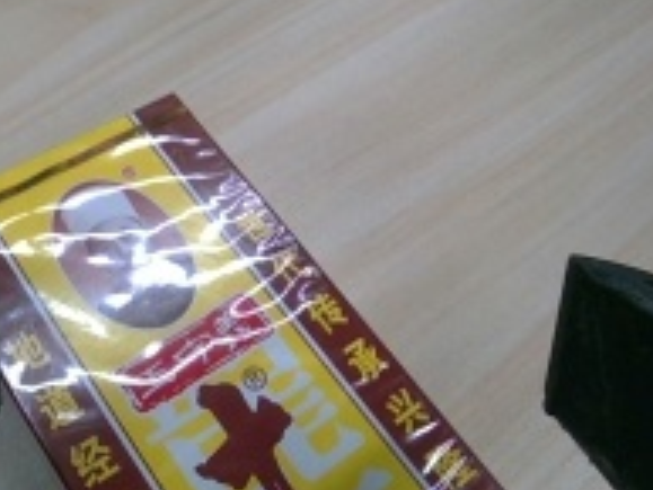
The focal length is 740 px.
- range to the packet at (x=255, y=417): 0.12 meters.
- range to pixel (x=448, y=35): 0.21 meters.
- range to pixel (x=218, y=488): 0.11 meters.
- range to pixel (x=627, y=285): 0.09 meters.
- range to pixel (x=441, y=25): 0.22 meters.
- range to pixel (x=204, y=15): 0.20 meters.
